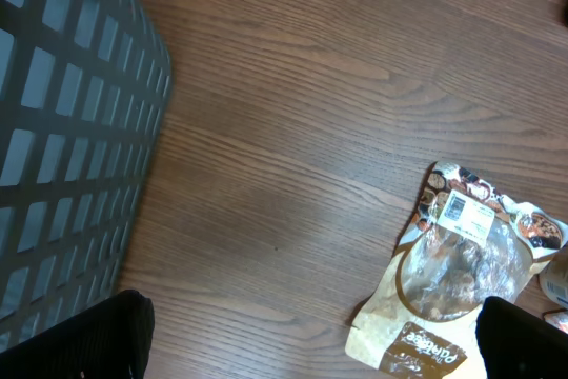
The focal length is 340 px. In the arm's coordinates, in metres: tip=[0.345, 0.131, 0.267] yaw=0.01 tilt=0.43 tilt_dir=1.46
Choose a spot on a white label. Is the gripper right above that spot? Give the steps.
White label: at (466, 217)
Spot straight below the gripper: (297, 214)
Offset right in the picture ≈ 0.172 m
Offset up in the picture ≈ 0.001 m
Picture right, in the arm's axes = (cos(yaw), sin(yaw)) = (cos(0.01), sin(0.01)) = (1.000, 0.010)
Picture up, in the arm's axes = (-sin(yaw), cos(yaw)) = (-0.010, 1.000)
Move = offset right × picture right + offset up × picture up = 0.172 × (1.000, 0.010) + 0.001 × (-0.010, 1.000) = (0.172, 0.003) m
New position = tip + move = (0.345, 0.131) + (0.172, 0.003) = (0.517, 0.134) m
Length of the move = √(0.172² + 0.003²) = 0.172 m
Lined up (within 0.02 m)? 0.172 ≥ 0.02, so no
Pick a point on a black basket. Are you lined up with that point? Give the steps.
Black basket: at (74, 72)
Spot straight below the gripper: (297, 214)
Offset right in the picture ≈ -0.121 m
Offset up in the picture ≈ 0.092 m
Picture right, in the arm's axes = (cos(yaw), sin(yaw)) = (cos(0.01), sin(0.01)) = (1.000, 0.010)
Picture up, in the arm's axes = (-sin(yaw), cos(yaw)) = (-0.010, 1.000)
Move = offset right × picture right + offset up × picture up = -0.121 × (1.000, 0.010) + 0.092 × (-0.010, 1.000) = (-0.122, 0.091) m
New position = tip + move = (0.345, 0.131) + (-0.122, 0.091) = (0.223, 0.222) m
Length of the move = √((-0.122)² + 0.091²) = 0.152 m
Lined up (within 0.02 m)? 0.152 ≥ 0.02, so no
